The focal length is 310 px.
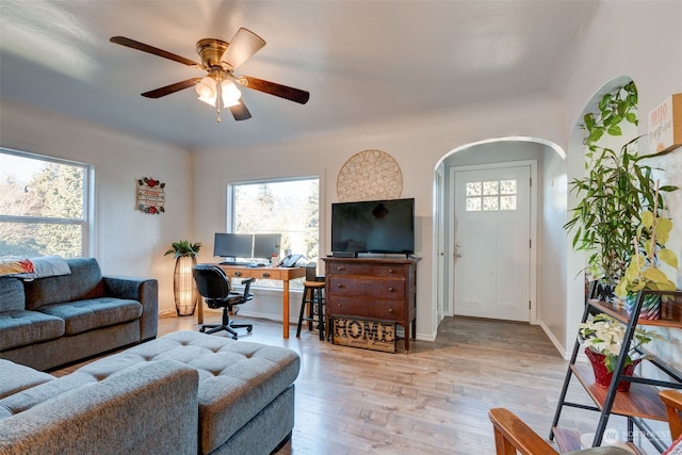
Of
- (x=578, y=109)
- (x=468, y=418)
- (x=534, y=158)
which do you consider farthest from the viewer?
(x=534, y=158)

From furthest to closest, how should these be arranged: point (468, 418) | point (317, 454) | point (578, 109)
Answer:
1. point (578, 109)
2. point (468, 418)
3. point (317, 454)

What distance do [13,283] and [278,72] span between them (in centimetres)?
285

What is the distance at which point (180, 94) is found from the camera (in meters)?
2.78

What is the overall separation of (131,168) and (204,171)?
0.93 meters

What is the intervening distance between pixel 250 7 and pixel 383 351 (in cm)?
288

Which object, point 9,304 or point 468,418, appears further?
point 9,304

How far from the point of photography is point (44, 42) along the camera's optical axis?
2.01m

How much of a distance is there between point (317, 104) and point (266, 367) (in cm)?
236

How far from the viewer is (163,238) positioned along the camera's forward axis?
14.1ft

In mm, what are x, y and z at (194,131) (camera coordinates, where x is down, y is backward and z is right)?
(-1188, -3797, -1815)

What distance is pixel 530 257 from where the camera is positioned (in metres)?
3.93

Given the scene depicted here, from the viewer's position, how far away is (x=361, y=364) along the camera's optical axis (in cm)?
267

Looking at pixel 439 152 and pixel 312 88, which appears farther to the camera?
pixel 439 152

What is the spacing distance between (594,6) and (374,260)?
7.50 feet

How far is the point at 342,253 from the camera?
10.8 ft

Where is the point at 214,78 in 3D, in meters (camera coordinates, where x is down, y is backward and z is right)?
(-0.96, -1.98, -0.81)

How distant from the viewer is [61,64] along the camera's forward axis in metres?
2.27

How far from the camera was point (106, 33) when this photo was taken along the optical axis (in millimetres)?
1917

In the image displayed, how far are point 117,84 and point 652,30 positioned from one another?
346 centimetres

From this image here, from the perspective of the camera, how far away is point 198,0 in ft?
5.33

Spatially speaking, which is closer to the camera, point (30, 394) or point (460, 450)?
point (30, 394)

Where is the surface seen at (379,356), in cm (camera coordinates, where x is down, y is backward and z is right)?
(120, -286, 36)
